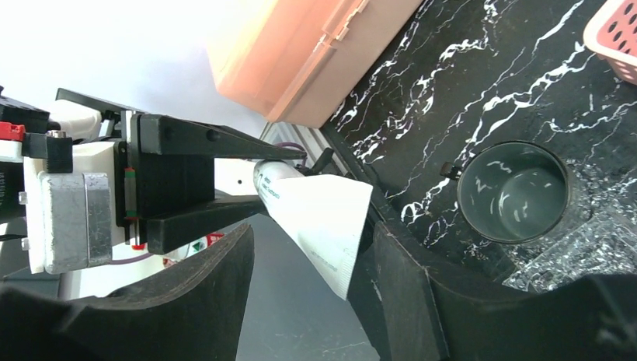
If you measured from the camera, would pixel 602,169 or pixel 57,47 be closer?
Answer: pixel 602,169
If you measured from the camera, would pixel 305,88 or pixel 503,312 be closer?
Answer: pixel 503,312
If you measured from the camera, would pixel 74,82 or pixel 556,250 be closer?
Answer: pixel 556,250
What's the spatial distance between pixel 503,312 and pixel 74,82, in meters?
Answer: 0.715
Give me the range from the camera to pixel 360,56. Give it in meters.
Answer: 0.536
